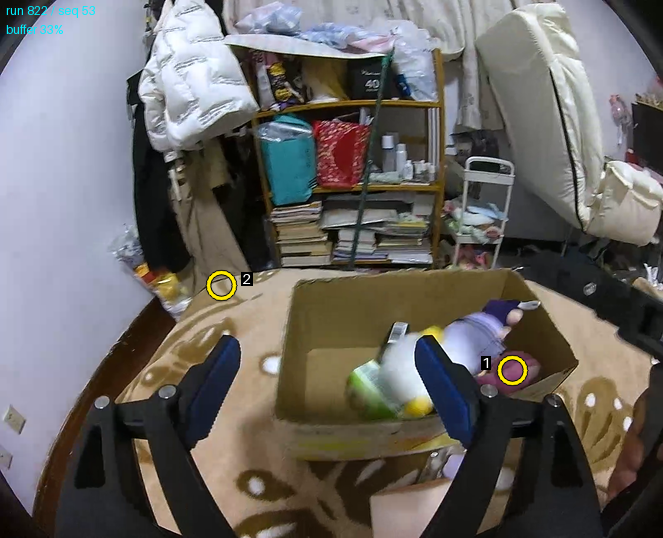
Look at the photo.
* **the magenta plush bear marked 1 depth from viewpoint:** 15.9 centimeters
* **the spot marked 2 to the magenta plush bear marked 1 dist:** 48.7 centimeters
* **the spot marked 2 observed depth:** 47.7 centimeters
